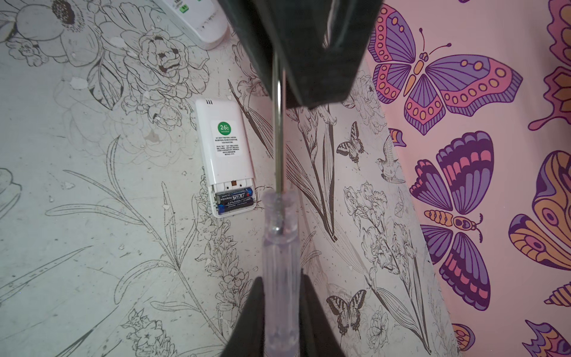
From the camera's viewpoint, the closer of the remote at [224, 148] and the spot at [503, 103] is the remote at [224, 148].
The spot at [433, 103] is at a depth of 17.2 inches.
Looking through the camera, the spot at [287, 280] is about 3.2 inches away.
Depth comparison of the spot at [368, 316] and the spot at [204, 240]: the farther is the spot at [368, 316].
